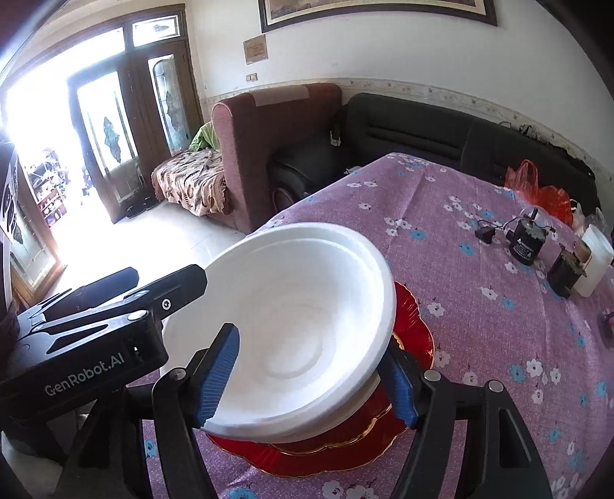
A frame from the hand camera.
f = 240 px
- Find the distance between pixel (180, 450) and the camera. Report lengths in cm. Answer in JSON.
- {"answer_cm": 4.1}
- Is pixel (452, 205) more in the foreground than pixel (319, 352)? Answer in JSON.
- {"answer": false}
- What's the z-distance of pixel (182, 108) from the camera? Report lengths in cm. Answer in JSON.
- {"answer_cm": 222.1}
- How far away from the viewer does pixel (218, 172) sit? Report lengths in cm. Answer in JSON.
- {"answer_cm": 144.3}
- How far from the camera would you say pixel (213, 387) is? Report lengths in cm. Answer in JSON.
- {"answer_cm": 7.9}
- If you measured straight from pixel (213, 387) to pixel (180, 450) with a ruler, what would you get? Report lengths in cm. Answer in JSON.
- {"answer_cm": 3.8}
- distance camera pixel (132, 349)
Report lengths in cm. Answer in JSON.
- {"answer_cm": 6.1}
